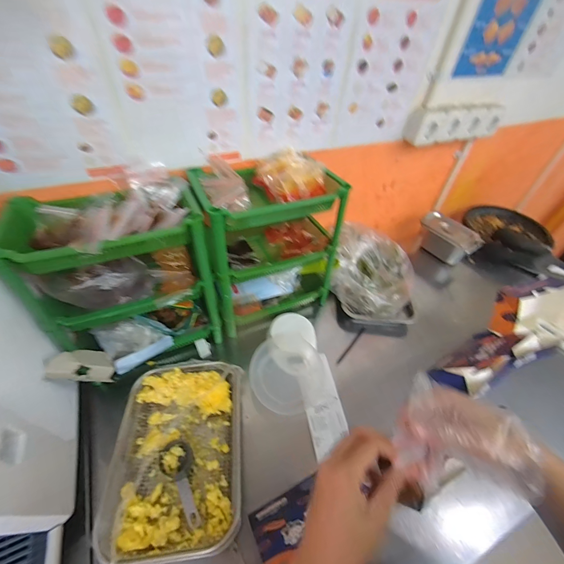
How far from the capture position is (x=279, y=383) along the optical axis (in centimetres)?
61.9

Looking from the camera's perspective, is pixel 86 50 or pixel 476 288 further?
pixel 476 288

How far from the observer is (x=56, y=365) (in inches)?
18.01

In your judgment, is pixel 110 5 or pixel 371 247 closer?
pixel 110 5

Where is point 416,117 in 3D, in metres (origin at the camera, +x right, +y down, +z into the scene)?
(0.333, -0.408, 0.692)

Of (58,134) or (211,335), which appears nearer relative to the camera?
(58,134)

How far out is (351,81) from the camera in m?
0.599

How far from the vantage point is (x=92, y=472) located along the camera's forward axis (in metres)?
0.512

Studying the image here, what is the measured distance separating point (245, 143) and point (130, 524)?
2.312 ft

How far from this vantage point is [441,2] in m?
0.569

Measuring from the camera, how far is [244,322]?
0.691m

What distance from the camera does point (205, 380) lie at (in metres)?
0.568

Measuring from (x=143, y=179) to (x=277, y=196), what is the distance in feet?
0.851

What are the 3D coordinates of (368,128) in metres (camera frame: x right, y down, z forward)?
(0.219, -0.387, 0.703)

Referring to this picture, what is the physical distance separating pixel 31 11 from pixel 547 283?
42.82 inches

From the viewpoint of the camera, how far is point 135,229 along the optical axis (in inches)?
17.92

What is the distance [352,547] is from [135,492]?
1.305 ft

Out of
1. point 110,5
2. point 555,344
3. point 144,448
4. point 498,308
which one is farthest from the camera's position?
point 555,344

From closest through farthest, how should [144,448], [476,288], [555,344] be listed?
[144,448] < [555,344] < [476,288]

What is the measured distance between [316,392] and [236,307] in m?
0.270

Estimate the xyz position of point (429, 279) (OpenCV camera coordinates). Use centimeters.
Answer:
(53.3, -1.0, 101.0)

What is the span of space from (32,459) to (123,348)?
0.206 meters

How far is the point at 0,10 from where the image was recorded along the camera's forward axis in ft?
1.167
